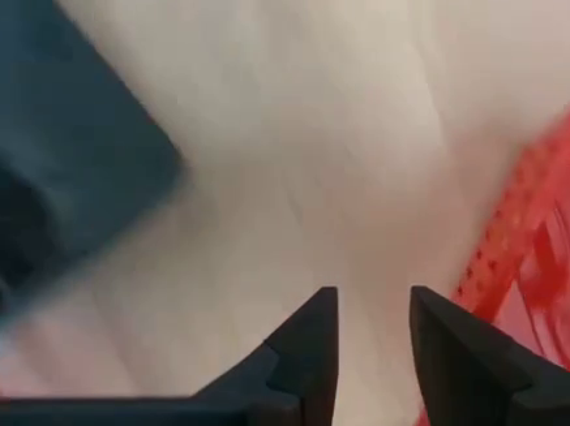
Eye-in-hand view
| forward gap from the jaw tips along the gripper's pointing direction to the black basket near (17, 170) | 5.1 centimetres |
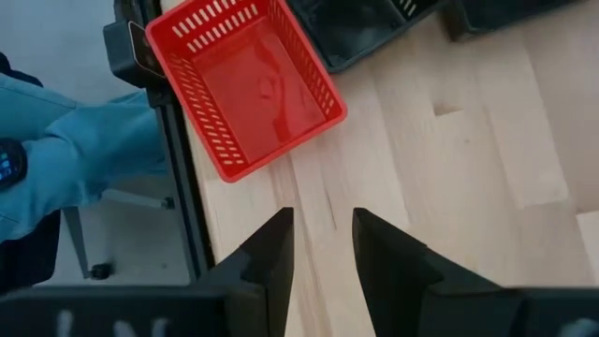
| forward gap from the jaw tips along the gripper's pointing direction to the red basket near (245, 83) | 21.9 centimetres |
